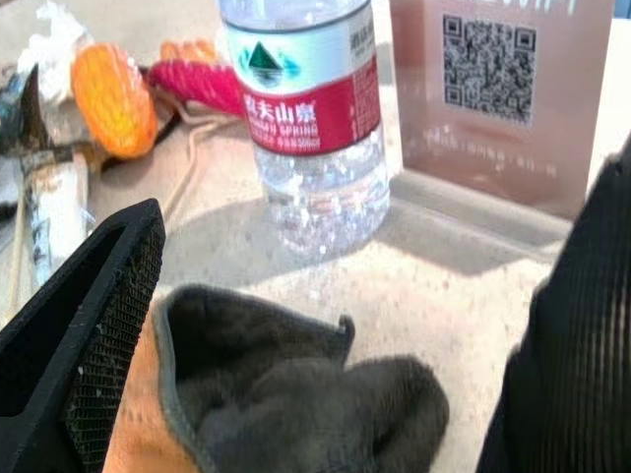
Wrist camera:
Question: how far behind the WiFi sign at <506, 39>, depth-wise, is pixel <9, 228>? Give it in m. A rough figure will do. Answer in JSON.
Answer: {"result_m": 0.11}

Question: is pixel <512, 56> closer than 0.5 m to the camera
Answer in JSON.
Answer: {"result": true}

Question: For this image, determine the depth of pixel <520, 273>. Give it in m. A rough figure will do. Answer in JSON.
Answer: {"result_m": 0.29}

Question: Camera distance of pixel <467, 45>? Give it in m. A rough figure will do. Answer in JSON.
Answer: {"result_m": 0.28}

Question: Estimate the real-world distance between pixel <467, 45> and the WiFi sign at <506, 39>. Give it in m. A rough figure will do. Answer in JSON.
Answer: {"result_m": 0.02}

Question: Find the depth of pixel <482, 284>. Give it in m. A rough figure will do. Answer in JSON.
Answer: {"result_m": 0.29}

Question: Pixel <163, 405> is it farther from camera than pixel <384, 453>? Answer in JSON.
Answer: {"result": false}

